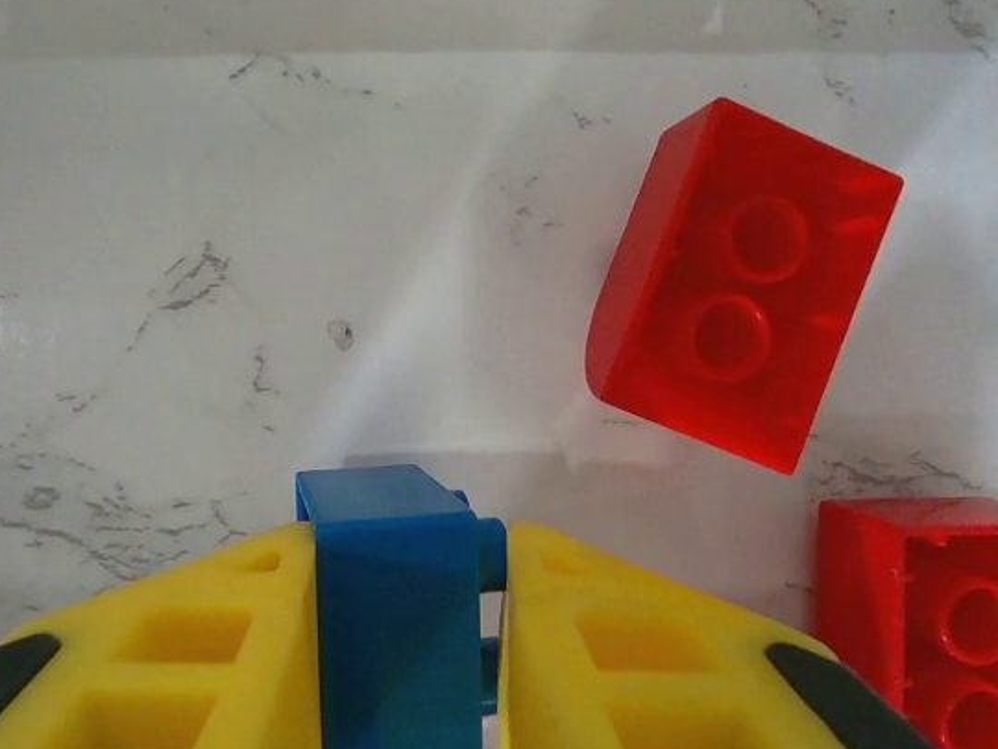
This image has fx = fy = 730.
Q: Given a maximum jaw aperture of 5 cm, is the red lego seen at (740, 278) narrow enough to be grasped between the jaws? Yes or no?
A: Yes
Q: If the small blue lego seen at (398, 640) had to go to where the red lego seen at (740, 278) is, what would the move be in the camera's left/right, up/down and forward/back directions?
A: 5.1 cm right; 4.5 cm up; 2.3 cm forward
